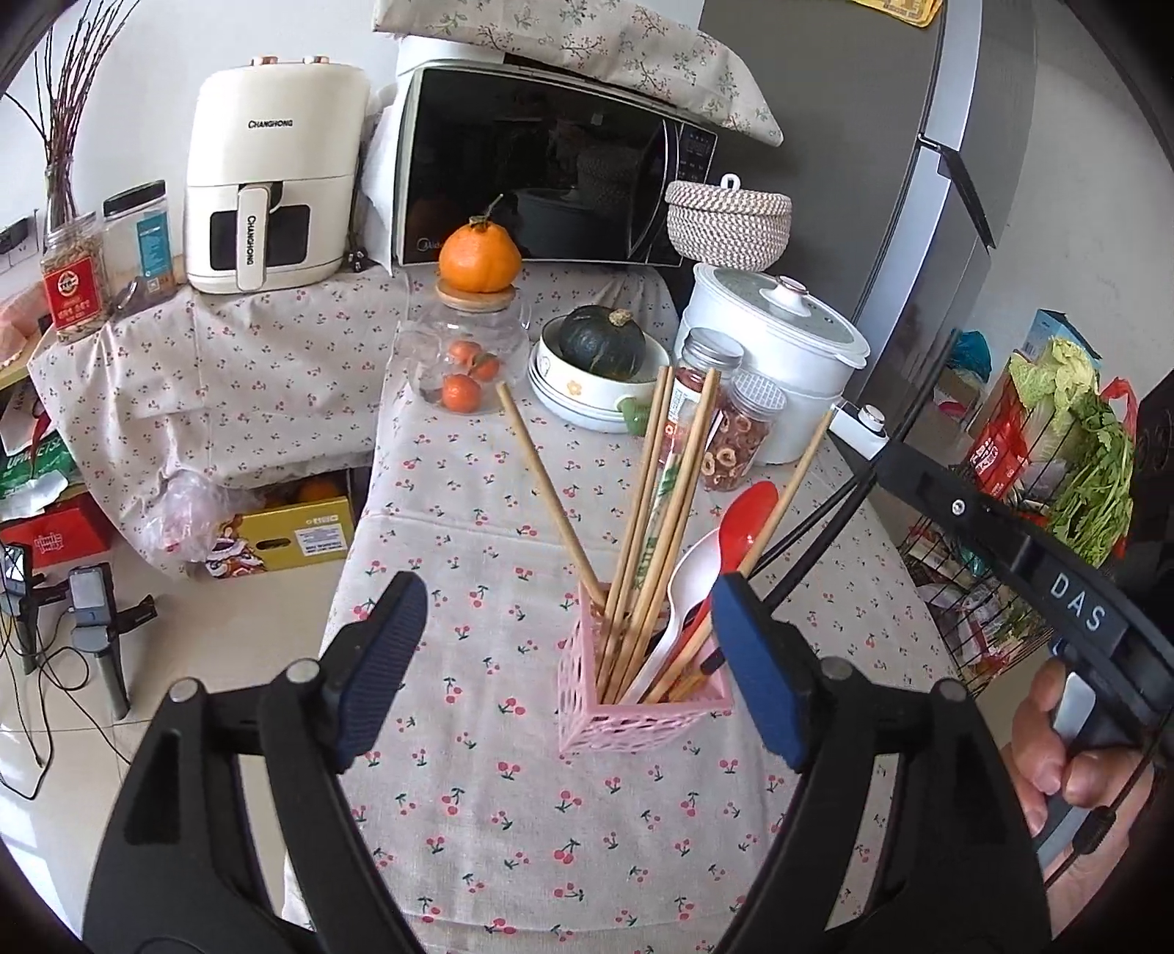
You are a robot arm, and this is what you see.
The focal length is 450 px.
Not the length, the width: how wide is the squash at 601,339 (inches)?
3.8in

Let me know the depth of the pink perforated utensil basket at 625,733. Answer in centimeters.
22.0cm

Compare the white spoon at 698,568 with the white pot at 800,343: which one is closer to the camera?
The white spoon

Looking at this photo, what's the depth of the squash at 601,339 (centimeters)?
45.8cm

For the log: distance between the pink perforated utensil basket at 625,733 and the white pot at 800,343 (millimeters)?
375mm

